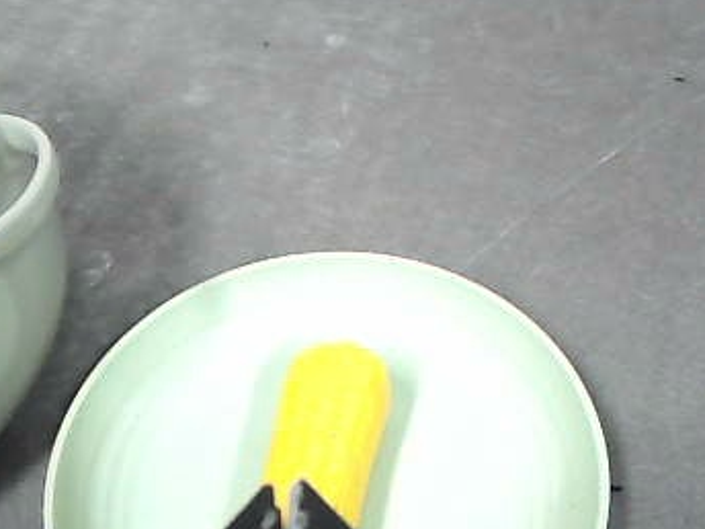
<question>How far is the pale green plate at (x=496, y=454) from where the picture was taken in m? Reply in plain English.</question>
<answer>Roughly 0.350 m.</answer>
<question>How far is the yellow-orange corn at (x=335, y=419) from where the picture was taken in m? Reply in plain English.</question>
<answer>Roughly 0.323 m.</answer>
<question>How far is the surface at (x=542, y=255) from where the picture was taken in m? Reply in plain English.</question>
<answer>Roughly 0.424 m.</answer>
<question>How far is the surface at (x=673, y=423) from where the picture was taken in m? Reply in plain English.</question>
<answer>Roughly 0.361 m.</answer>
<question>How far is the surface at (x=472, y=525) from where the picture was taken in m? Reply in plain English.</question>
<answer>Roughly 0.331 m.</answer>
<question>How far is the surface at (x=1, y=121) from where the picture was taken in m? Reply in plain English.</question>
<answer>Roughly 0.321 m.</answer>
